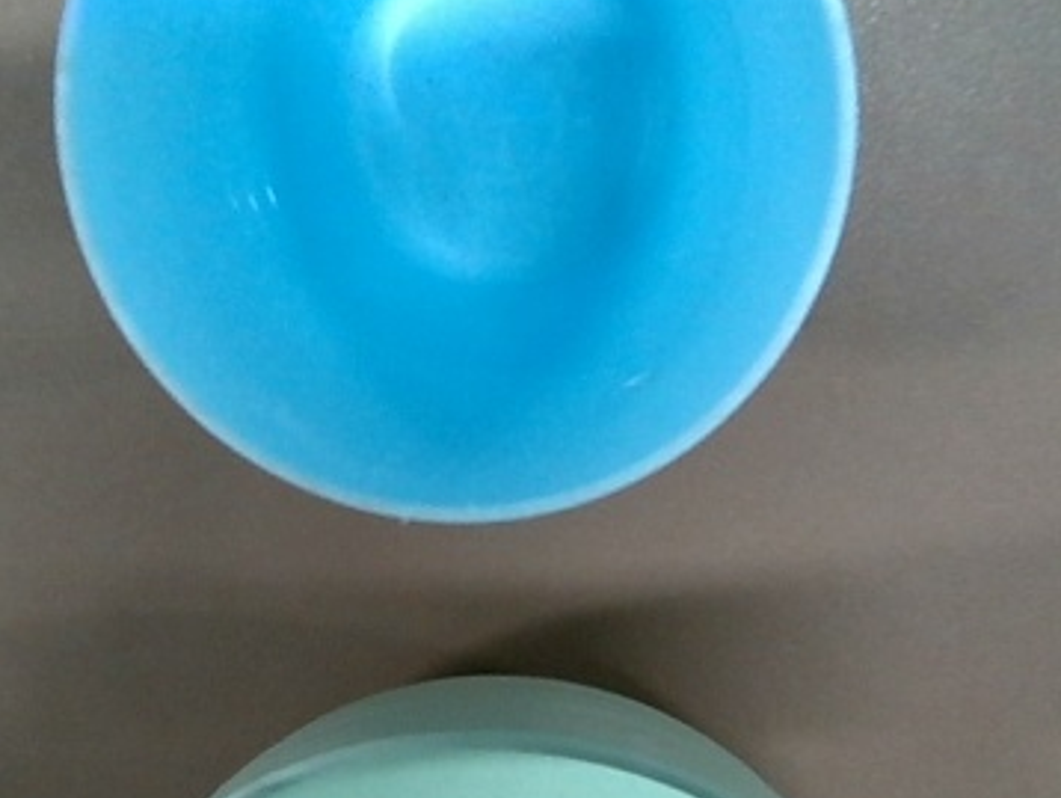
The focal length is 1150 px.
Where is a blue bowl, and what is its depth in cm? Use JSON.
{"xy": [460, 90], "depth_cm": 18.4}
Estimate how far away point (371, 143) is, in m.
0.187
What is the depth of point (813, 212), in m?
0.111
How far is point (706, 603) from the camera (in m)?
0.213
